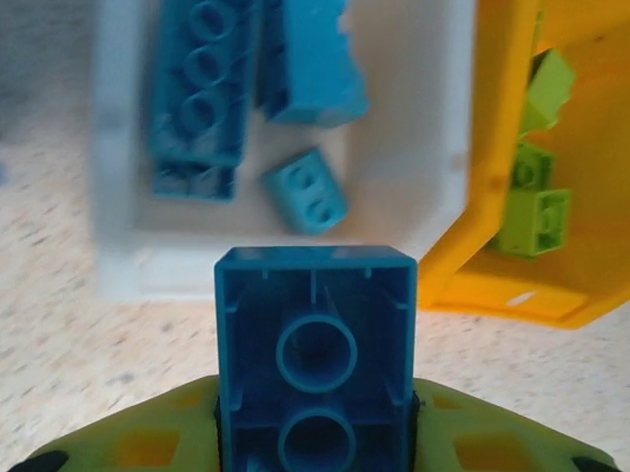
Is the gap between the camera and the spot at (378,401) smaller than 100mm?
Yes.
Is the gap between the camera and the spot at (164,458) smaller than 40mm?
No.
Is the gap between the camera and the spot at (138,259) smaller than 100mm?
No.
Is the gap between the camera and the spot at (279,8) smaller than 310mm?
Yes.
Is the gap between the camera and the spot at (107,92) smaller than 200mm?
Yes.
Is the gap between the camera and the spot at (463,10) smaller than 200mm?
Yes.
